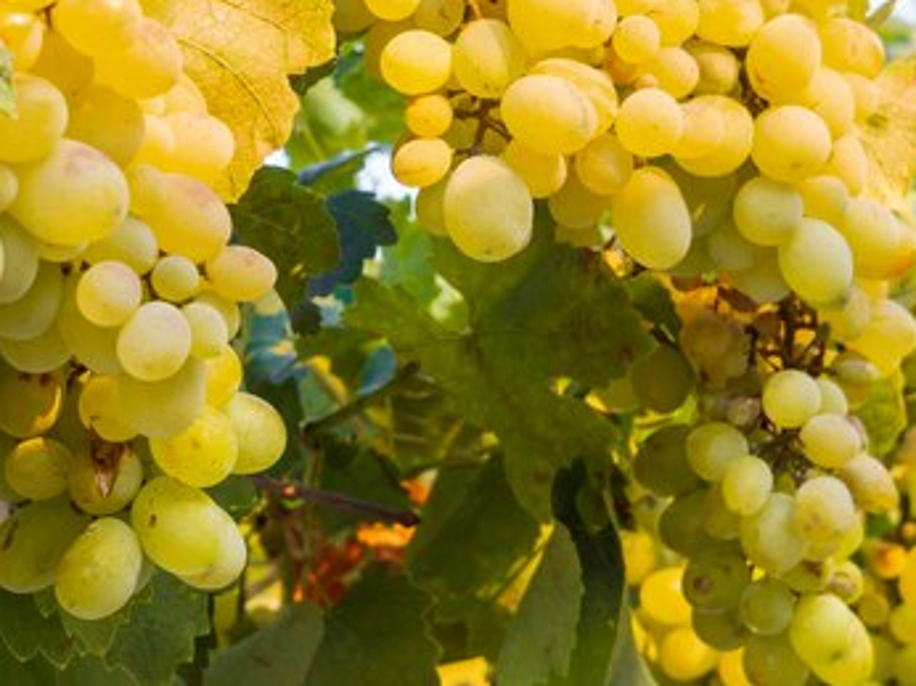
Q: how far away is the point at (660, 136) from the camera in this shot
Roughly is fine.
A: 67 centimetres
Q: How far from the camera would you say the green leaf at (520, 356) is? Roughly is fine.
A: 82 centimetres
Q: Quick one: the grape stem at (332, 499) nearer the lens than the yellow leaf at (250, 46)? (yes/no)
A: no
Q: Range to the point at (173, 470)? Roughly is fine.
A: 62 centimetres
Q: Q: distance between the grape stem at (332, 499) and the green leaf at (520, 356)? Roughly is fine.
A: 11 centimetres
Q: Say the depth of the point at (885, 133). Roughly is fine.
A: 75 centimetres
